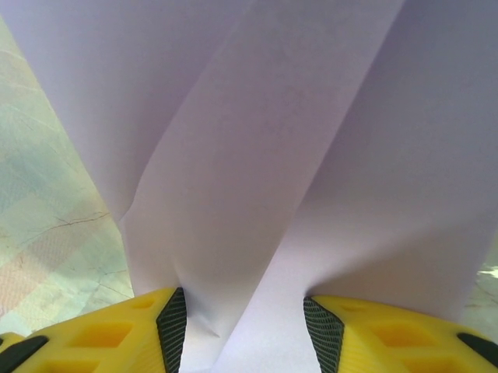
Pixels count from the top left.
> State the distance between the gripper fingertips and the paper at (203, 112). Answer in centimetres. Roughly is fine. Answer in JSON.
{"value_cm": 6}
